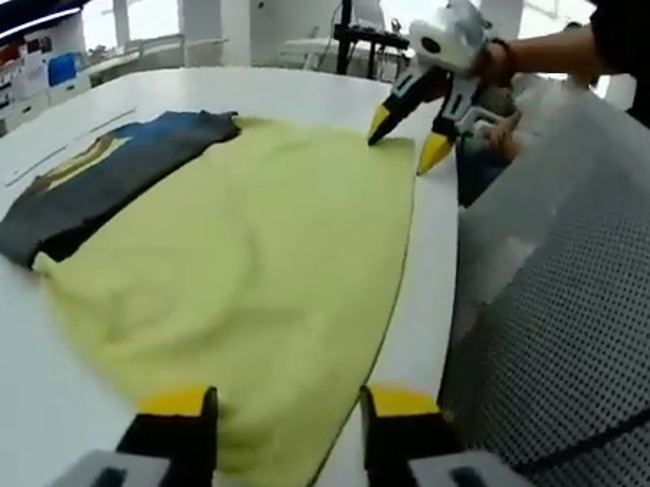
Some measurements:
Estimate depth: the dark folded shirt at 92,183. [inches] About 9.8 in
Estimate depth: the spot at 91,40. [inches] About 154.7 in
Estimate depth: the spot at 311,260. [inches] About 7.9 in
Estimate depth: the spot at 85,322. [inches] About 5.4 in
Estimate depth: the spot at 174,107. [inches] About 18.7 in
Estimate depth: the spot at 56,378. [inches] About 4.3 in
